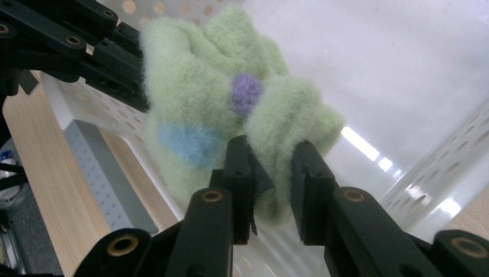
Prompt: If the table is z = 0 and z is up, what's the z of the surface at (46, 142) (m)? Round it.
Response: Its height is 0.00 m.

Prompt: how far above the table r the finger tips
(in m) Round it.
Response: I'd estimate 0.06 m.

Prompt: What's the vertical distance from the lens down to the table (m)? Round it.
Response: The camera is at 0.17 m.

